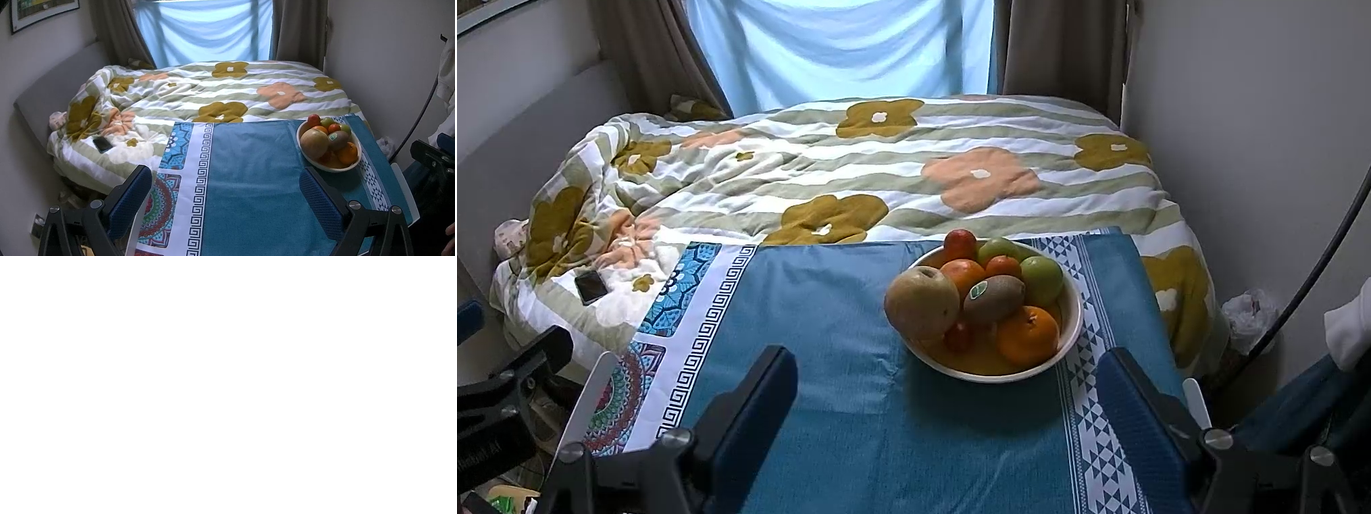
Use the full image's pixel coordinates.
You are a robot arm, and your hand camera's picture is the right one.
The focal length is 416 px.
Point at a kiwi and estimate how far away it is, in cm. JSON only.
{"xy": [995, 299], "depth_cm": 38.6}
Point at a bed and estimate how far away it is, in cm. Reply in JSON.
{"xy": [875, 159], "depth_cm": 111.4}
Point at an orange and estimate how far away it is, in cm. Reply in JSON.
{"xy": [1029, 336], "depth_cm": 37.2}
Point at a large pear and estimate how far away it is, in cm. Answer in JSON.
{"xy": [923, 302], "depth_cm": 37.3}
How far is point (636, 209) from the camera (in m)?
0.987
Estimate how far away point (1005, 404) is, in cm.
37.0
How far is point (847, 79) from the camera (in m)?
1.628
